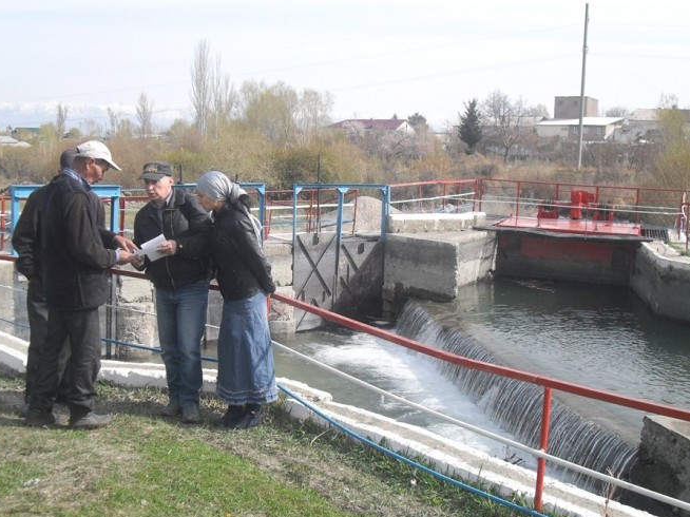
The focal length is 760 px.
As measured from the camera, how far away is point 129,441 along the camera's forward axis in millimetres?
4423

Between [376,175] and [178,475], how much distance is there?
31623 millimetres

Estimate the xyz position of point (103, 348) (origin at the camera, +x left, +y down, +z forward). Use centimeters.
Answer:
(384, 144, 1212)

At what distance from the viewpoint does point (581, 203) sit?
19764mm

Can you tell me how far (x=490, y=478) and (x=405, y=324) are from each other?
37.8 ft

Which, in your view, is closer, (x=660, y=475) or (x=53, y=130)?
(x=660, y=475)

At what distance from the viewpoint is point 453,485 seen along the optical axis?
4074 mm

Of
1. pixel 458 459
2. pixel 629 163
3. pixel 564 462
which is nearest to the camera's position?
pixel 564 462

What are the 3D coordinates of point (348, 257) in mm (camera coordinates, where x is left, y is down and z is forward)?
(-79, -12, 16423)

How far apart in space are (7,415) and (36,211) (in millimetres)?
1326

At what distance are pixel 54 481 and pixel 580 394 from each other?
2579 mm

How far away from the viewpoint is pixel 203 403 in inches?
209

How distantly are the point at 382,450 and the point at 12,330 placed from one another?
28.6 ft

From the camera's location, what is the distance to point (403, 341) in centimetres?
425

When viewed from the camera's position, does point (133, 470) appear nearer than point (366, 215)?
Yes

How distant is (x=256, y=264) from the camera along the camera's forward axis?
4603mm

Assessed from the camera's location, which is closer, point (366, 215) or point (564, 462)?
point (564, 462)

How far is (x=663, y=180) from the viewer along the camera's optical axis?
23.8m

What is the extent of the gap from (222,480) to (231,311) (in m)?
1.10

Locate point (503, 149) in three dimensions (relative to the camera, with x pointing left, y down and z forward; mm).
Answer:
(-12891, -8868, 61886)

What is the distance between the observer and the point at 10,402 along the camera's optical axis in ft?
16.9

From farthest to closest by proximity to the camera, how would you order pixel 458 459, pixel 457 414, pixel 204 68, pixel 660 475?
pixel 204 68 → pixel 457 414 → pixel 660 475 → pixel 458 459

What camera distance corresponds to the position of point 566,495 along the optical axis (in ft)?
12.8
